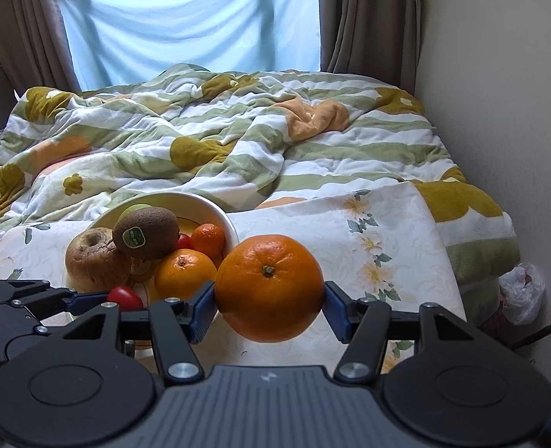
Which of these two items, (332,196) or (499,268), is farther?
(499,268)

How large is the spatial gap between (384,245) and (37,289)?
0.334m

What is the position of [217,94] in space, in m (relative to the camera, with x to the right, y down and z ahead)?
(-0.209, -0.466, 0.963)

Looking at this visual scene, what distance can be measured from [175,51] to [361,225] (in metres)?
1.339

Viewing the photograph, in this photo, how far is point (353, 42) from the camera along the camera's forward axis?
105.3 cm

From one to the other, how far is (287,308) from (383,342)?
0.051 m

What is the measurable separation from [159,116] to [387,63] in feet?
3.295

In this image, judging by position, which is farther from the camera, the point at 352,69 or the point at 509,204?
the point at 352,69

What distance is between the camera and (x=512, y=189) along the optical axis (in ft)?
1.950

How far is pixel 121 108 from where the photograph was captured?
786 millimetres

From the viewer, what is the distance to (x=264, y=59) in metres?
1.256

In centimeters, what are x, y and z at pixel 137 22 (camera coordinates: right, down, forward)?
(-66.1, -97.4, 104.1)

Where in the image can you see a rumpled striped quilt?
(224, 145)

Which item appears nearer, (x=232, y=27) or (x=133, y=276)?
(x=133, y=276)

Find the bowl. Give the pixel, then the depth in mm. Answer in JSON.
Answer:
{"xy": [224, 219], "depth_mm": 288}

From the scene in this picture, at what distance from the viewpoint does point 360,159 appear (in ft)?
2.291

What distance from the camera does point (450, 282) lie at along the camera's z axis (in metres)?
0.251

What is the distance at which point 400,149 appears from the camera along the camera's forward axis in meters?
0.697

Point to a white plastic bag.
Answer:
(521, 297)

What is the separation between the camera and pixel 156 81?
40.29 inches
